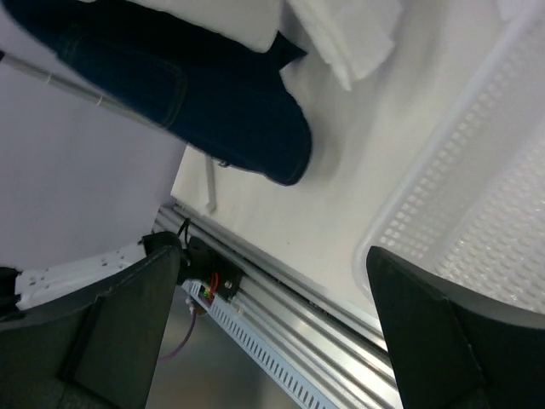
Please tell me the depth of the dark blue garment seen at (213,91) as seen from the camera. (in centimeters) Just the number. 40.4
Please tell me the depth of the white laundry basket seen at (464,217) as seen from the camera. (in centimeters) Just the number. 37.5
Camera view: the white laundry basket left or right of the gripper? right
Should the jaws be shifted right to match up with the dark blue garment? (Y/N) N
